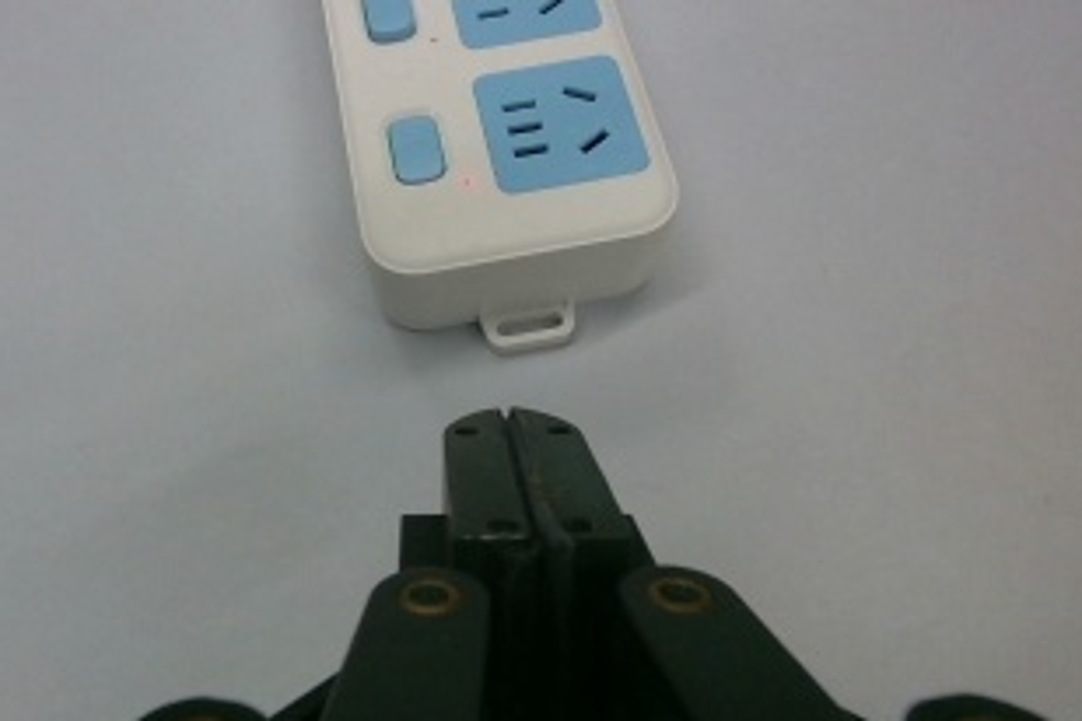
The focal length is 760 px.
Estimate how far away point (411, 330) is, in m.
0.189
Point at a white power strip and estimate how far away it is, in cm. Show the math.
Location: (512, 183)
Edge pixels: (357, 186), (661, 137)
Apparent span = sqrt((661 - 357)^2 + (186 - 137)^2) = 308 px
Actual span: about 6.9 cm
Depth = focal length * actual span / apparent span = 760 * 6.9 / 308 = 17.0 cm
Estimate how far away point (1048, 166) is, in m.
0.199
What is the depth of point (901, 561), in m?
0.164
